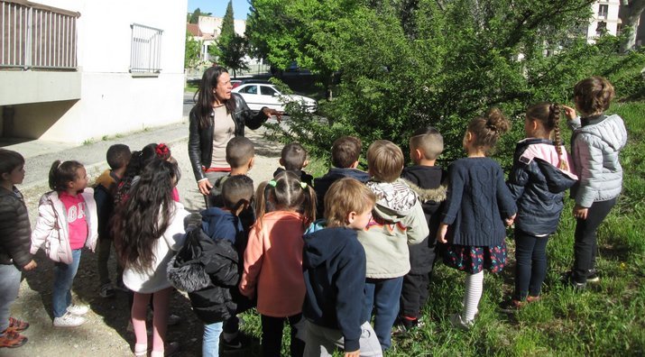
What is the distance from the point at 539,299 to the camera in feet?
12.6

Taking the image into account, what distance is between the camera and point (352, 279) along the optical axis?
2.51 meters

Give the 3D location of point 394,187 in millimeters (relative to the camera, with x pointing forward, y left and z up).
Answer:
(3180, -441, -52)

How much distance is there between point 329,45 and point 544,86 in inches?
75.8

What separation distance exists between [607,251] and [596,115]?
1.72m

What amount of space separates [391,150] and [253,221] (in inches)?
39.9

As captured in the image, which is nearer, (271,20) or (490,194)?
(490,194)

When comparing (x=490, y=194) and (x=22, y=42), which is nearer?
(x=490, y=194)

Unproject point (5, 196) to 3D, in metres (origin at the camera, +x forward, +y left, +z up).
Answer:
(3.26, 1.99, -0.11)

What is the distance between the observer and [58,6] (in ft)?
33.7

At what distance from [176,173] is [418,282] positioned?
71.5 inches

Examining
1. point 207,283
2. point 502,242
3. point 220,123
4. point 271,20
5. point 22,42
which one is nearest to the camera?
point 207,283

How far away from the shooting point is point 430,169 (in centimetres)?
354

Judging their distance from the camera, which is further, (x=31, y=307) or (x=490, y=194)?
(x=31, y=307)

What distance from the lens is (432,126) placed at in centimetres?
393

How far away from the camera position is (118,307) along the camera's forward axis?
13.7 feet

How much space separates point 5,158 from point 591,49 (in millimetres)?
4272

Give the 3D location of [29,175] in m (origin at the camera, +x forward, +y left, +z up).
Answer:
(7.92, 4.47, 0.05)

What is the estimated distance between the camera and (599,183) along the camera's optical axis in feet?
12.0

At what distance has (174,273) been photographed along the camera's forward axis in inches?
115

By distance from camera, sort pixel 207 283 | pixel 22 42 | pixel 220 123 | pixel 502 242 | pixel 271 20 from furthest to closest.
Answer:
pixel 271 20
pixel 22 42
pixel 220 123
pixel 502 242
pixel 207 283

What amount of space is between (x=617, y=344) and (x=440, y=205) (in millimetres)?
1346

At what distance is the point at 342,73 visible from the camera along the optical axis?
462 centimetres
